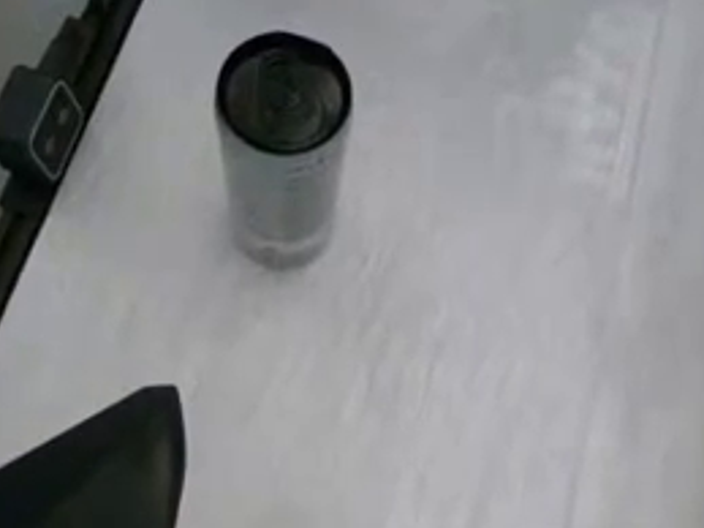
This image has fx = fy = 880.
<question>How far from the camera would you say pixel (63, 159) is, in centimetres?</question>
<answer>49.1 cm or so.</answer>
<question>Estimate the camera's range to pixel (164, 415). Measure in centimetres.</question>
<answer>Around 9.6 cm.</answer>
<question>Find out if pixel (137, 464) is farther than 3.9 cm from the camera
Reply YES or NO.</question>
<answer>YES</answer>
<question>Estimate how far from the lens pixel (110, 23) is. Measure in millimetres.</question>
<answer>533 mm or so.</answer>
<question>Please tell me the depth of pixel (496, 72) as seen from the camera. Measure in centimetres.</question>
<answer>54.1 cm from the camera.</answer>
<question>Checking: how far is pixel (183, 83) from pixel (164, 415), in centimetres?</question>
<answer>approx 45.2 cm</answer>
